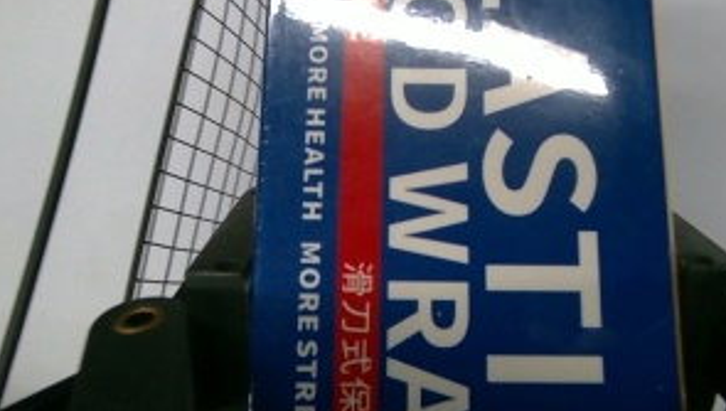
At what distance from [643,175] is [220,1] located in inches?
11.32

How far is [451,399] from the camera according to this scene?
0.056m

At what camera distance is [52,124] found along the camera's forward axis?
12.72 inches

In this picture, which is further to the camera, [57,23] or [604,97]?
[57,23]

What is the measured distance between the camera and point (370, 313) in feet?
0.188

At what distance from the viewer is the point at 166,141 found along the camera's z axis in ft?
0.648

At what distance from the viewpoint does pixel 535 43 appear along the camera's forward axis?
0.194 feet

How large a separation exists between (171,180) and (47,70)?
125 mm

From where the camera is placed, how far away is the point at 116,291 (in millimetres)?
285

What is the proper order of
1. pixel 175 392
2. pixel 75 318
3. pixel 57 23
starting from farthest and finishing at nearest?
pixel 57 23, pixel 75 318, pixel 175 392

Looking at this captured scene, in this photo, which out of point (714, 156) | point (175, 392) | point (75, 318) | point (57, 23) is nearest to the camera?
point (175, 392)

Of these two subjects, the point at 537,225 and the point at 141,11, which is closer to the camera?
the point at 537,225

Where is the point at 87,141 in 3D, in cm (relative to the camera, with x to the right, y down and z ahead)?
(-15.6, -3.7, 31.1)

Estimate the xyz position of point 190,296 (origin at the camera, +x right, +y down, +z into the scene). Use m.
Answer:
(-0.021, 0.011, 0.067)

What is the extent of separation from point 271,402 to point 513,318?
1.05 inches

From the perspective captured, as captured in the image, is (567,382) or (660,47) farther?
(660,47)

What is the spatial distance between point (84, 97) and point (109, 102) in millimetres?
19

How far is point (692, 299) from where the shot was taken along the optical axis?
0.064 metres

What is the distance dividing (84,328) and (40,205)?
8.0 cm

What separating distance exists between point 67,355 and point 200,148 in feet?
0.417

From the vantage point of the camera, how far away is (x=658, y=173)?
5.6cm

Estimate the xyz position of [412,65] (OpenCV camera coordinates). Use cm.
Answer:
(0.6, -1.6, 6.0)

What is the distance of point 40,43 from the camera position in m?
0.341
